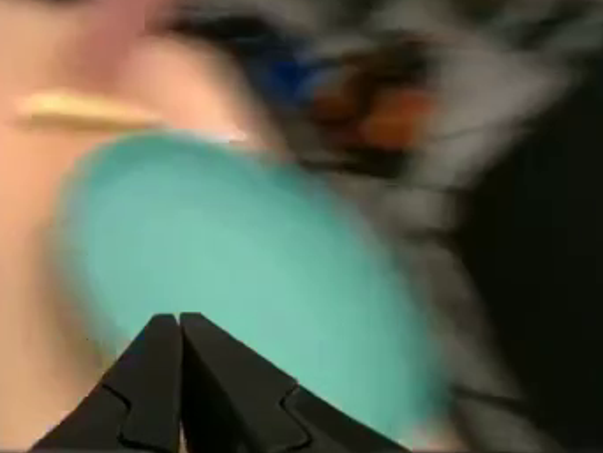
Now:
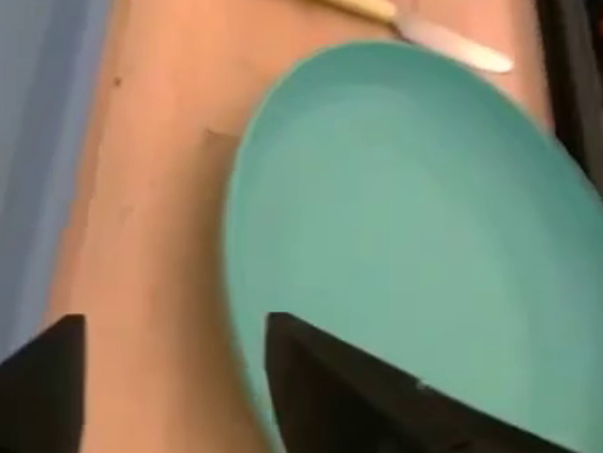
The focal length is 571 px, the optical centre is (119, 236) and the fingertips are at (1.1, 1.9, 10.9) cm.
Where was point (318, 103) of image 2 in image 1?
[116, 185]
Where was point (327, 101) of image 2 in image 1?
[122, 182]
